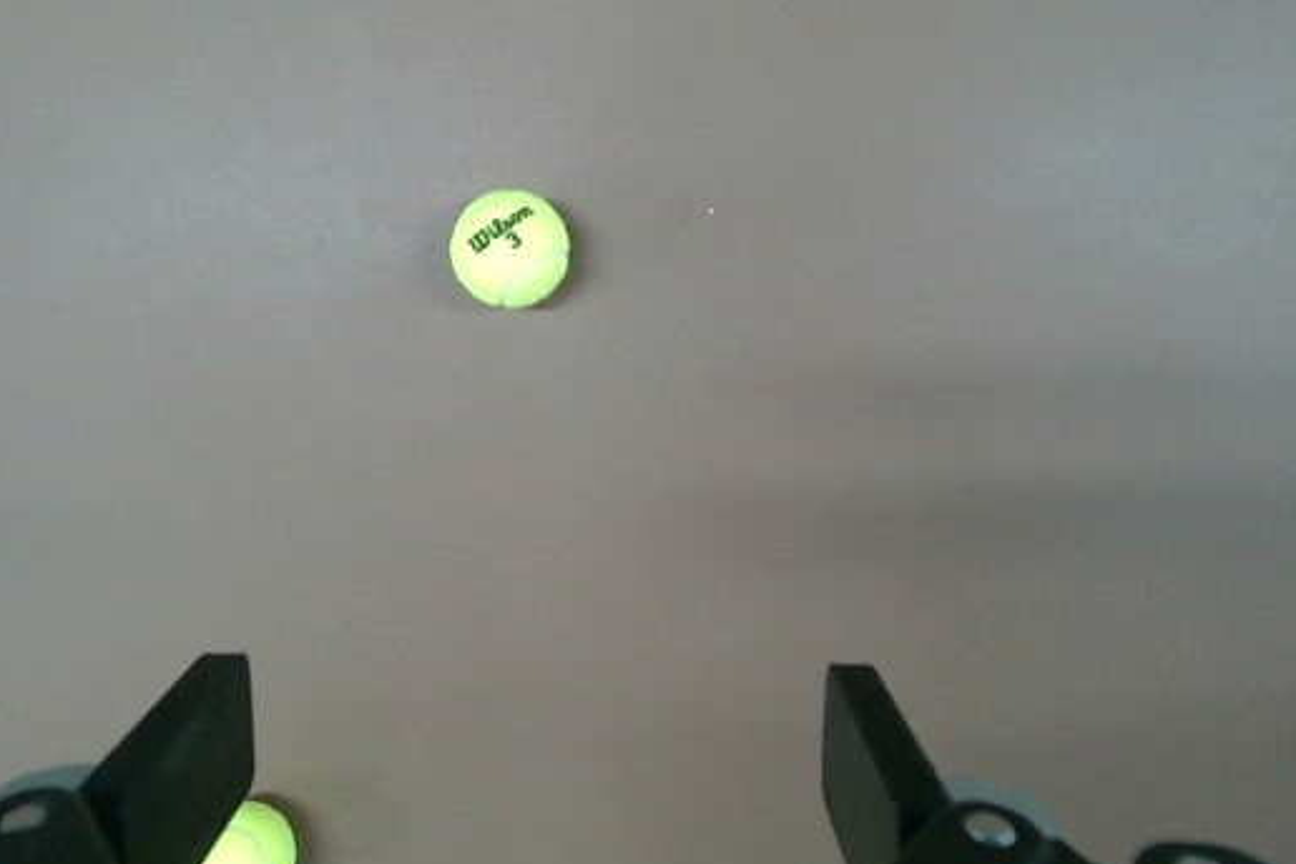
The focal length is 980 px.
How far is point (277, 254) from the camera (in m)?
0.61
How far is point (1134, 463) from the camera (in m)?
0.60
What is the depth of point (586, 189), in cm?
59.9
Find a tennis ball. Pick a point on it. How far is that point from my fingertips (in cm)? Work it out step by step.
Where the fingertips would meet: pixel (539, 717), depth ~ 16.4 cm
Tennis ball: pixel (511, 239), depth ~ 54.2 cm
Forward = object depth - fingertip depth = 54.2 - 16.4 = 37.8 cm
Right of the fingertips ~ -3.9 cm
Down from the fingertips ~ -12.3 cm
Total distance = sqrt(forward**2 + right**2 + down**2) = sqrt(37.8**2 + (-3.9)**2 + (-12.3)**2) = 39.9 cm
